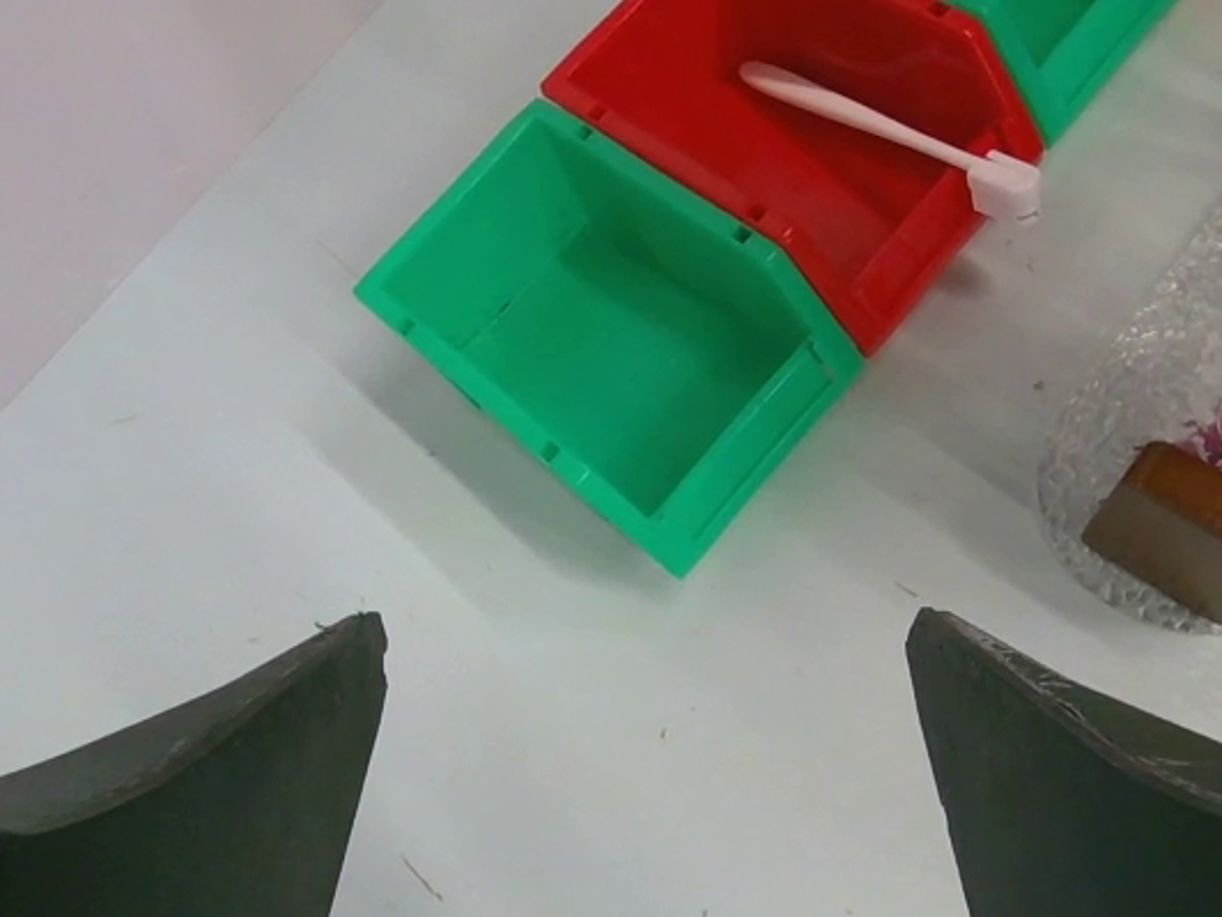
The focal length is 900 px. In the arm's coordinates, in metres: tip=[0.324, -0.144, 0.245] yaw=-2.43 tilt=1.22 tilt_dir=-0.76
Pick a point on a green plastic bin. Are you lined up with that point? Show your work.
Green plastic bin: at (655, 350)
Going straight down, the gripper lands at: (800, 732)
Error right in the image ≈ -0.058 m
Error up in the image ≈ 0.181 m
Image right, in the arm's axes = (cos(yaw), sin(yaw)) = (cos(-2.43), sin(-2.43)) = (-0.757, -0.653)
Image up, in the arm's axes = (-sin(yaw), cos(yaw)) = (0.653, -0.757)
Move = error right × image right + error up × image up = -0.058 × (-0.757, -0.653) + 0.181 × (0.653, -0.757) = (0.162, -0.099) m
Target = tip + move = (0.324, -0.144) + (0.162, -0.099) = (0.486, -0.243) m
Length of the move = √(0.162² + (-0.099)²) = 0.190 m
Lined up (within 0.02 m)? 0.190 ≥ 0.02, so no
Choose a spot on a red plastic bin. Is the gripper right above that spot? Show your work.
Red plastic bin: at (869, 217)
Going straight down, the gripper lands at: (800, 732)
Error right in the image ≈ 0.047 m
Error up in the image ≈ 0.235 m
Image right, in the arm's axes = (cos(yaw), sin(yaw)) = (cos(-2.43), sin(-2.43)) = (-0.757, -0.653)
Image up, in the arm's axes = (-sin(yaw), cos(yaw)) = (0.653, -0.757)
Move = error right × image right + error up × image up = 0.047 × (-0.757, -0.653) + 0.235 × (0.653, -0.757) = (0.118, -0.209) m
Target = tip + move = (0.324, -0.144) + (0.118, -0.209) = (0.442, -0.353) m
Length of the move = √(0.118² + (-0.209)²) = 0.240 m
Lined up (within 0.02 m)? 0.240 ≥ 0.02, so no
